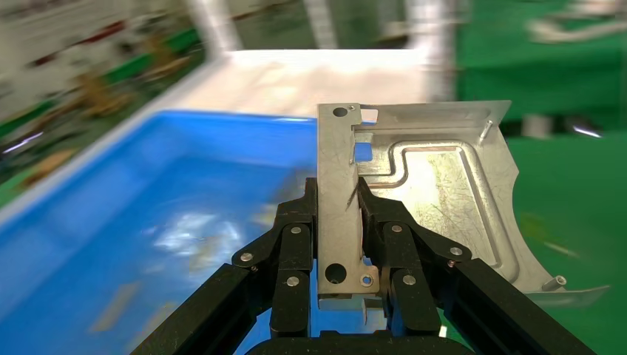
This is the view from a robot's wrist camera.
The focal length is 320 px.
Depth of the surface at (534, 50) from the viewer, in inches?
42.1in from the camera.
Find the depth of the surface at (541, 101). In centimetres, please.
Close to 110.4cm.
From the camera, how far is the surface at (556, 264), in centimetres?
I'd say 49.0cm.
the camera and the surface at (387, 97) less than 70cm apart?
Yes.
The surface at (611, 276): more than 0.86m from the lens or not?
No.
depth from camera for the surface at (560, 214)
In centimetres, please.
The camera is 55.3cm from the surface at (560, 214).
